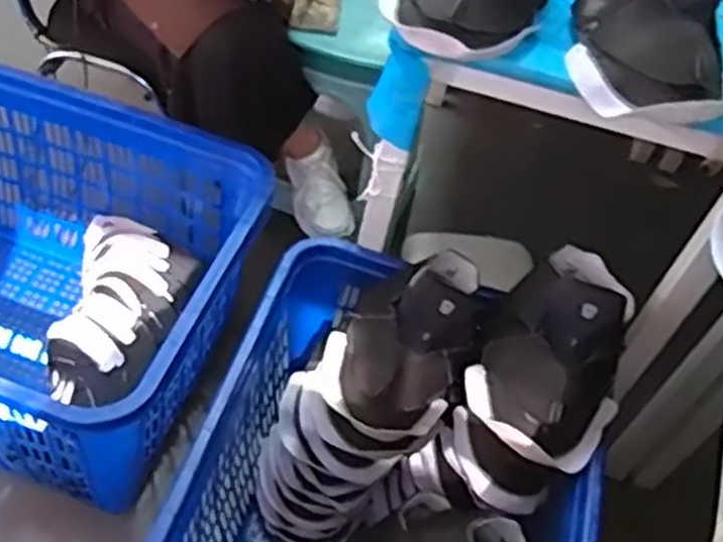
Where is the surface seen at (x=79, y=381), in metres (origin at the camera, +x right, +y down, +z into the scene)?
(-0.469, 0.182, 1.284)

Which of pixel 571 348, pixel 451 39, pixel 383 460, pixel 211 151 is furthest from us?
pixel 211 151

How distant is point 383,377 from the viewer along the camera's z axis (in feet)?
3.61

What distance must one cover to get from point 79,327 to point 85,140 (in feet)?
1.18

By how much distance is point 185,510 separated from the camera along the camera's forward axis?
3.157ft

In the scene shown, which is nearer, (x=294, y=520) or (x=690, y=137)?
(x=690, y=137)

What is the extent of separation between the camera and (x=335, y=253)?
1263 mm

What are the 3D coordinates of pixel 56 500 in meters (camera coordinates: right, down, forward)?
(-0.519, 0.389, 1.297)

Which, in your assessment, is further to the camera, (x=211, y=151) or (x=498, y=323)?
(x=211, y=151)

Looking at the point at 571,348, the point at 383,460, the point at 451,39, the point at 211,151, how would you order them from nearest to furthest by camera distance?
the point at 451,39
the point at 571,348
the point at 383,460
the point at 211,151

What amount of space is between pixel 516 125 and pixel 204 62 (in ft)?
3.42

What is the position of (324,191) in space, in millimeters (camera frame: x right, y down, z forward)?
(-80, -156, 1635)

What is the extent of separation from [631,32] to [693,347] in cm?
56.3

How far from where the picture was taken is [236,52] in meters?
1.30

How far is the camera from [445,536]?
3.508ft

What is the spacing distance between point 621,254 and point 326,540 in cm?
118.1

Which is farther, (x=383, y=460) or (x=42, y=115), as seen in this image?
(x=42, y=115)

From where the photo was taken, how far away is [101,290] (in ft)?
4.68

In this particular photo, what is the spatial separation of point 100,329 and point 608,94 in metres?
0.88

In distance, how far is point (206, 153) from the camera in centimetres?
137.6

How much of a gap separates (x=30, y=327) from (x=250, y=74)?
0.67 m

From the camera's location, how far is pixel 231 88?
4.373ft

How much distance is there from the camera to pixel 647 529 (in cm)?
152.8
